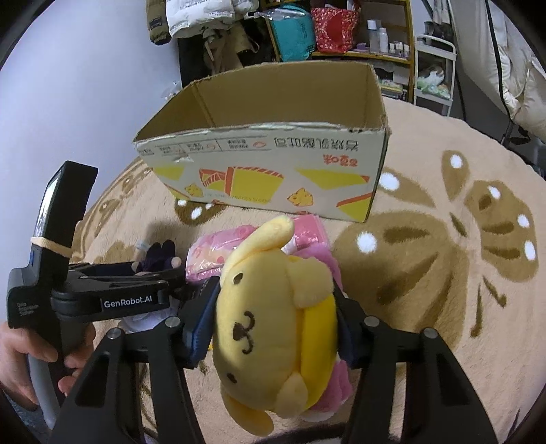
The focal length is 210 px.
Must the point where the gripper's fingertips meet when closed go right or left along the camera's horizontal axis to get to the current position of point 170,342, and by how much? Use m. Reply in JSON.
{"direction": "left", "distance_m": 0.039}

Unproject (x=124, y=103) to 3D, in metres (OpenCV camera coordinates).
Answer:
(-0.804, -0.668, 0.784)

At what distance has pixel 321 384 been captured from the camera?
0.07 meters

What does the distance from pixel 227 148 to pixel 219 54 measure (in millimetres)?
1056

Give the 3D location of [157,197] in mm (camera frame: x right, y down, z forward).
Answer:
(-175, -45, 287)

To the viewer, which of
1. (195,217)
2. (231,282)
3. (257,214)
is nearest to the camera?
(231,282)

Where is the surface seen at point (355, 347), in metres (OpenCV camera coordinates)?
(0.031, 0.044, 0.064)

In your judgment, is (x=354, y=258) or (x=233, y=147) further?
(x=354, y=258)

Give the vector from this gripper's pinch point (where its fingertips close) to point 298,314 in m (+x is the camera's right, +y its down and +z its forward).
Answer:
(0.009, -0.001, -0.050)

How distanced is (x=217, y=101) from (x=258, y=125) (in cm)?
19.3

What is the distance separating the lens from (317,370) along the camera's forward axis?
0.07m

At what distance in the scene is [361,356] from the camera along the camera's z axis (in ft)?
0.20

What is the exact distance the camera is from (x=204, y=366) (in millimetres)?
150

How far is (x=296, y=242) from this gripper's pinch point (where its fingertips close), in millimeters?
52

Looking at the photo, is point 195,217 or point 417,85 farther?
point 417,85

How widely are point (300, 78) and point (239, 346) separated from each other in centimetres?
26.2

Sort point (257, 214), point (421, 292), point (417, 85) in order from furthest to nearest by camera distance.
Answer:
point (417, 85) → point (257, 214) → point (421, 292)

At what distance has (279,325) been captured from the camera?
0.07 meters

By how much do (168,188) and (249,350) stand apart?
0.23 m

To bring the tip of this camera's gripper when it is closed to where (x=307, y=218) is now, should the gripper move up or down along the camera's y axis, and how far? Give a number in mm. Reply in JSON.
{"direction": "up", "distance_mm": 44}

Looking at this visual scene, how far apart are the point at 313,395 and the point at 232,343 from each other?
0.04 m

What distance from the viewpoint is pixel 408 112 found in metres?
0.29

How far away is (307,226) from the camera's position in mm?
185

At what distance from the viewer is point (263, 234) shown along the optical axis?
0.328 feet

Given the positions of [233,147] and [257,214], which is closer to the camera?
[233,147]

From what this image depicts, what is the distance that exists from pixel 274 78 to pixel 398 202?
204mm

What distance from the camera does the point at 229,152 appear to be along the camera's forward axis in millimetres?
156
